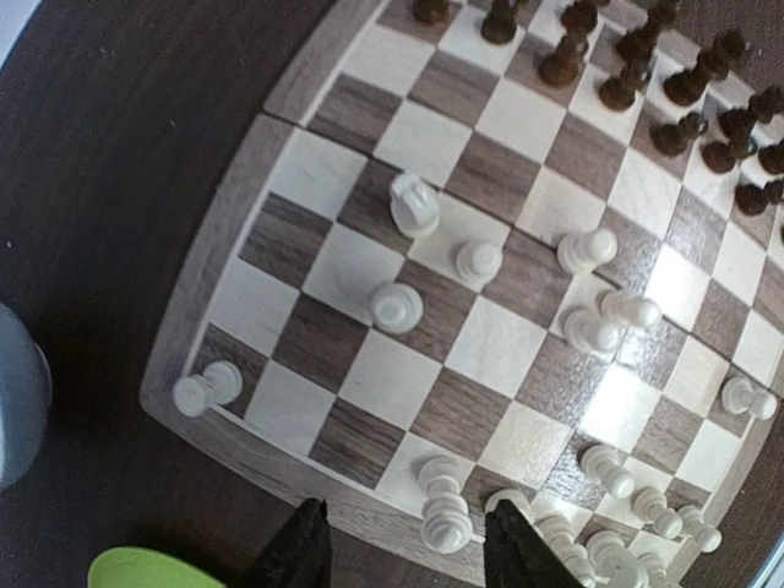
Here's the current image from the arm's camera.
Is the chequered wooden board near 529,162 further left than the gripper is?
Nope.
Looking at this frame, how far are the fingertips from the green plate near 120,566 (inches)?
It measures 8.6 inches.
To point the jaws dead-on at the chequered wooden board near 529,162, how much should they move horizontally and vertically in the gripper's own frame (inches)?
You'd move 1.9 inches right and 3.0 inches up.
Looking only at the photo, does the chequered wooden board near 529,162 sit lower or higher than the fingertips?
In the photo, the chequered wooden board near 529,162 appears higher than the fingertips.
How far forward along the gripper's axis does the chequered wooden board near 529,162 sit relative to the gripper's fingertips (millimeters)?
I'd say 98 millimeters.
